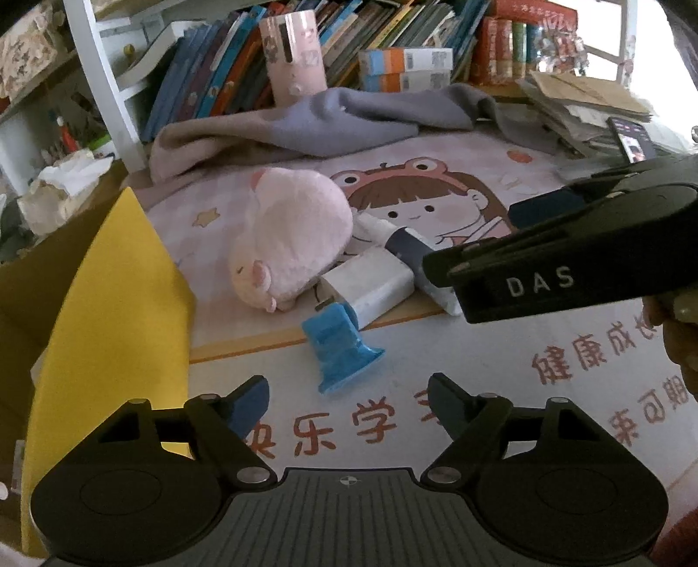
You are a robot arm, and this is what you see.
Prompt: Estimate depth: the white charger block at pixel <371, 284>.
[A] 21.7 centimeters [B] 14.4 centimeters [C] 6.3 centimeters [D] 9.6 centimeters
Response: A

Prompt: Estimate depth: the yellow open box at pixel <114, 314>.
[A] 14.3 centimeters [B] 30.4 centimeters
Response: A

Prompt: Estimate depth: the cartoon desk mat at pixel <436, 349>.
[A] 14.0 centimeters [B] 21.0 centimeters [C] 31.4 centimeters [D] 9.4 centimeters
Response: B

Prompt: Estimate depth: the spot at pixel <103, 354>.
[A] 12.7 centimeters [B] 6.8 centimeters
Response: A

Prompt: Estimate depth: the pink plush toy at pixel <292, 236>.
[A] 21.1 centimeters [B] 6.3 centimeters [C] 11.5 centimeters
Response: A

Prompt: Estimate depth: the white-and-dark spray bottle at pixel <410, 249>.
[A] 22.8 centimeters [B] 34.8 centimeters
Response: A

